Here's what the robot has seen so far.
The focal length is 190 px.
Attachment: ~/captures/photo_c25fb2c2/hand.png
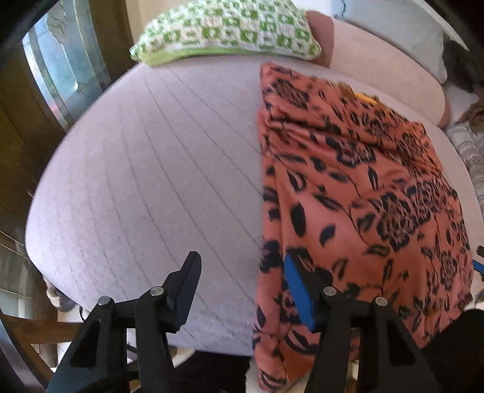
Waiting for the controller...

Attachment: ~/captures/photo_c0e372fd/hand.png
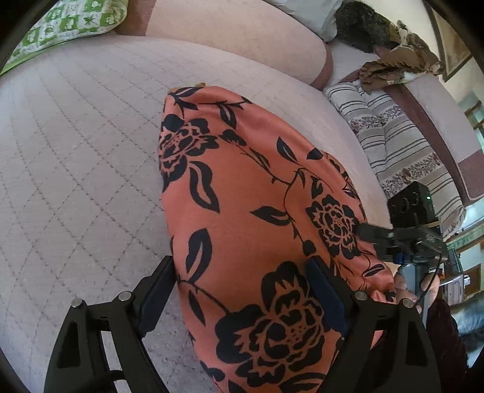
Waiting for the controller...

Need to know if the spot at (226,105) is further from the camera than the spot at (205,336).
Yes
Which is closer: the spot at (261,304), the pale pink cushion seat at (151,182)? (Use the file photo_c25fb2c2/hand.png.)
The spot at (261,304)
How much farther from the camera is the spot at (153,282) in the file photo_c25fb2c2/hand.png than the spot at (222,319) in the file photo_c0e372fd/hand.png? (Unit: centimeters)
9.5 cm
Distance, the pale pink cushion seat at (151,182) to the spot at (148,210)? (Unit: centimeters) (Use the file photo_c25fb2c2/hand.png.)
4.3 cm
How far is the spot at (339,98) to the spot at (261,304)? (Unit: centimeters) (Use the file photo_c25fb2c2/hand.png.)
35.6 cm
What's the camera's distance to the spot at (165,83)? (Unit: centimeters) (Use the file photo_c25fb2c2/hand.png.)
36.8 cm
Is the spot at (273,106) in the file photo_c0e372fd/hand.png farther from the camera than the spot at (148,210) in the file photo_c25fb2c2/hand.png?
Yes
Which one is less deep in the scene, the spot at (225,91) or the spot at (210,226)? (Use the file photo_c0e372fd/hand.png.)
The spot at (210,226)
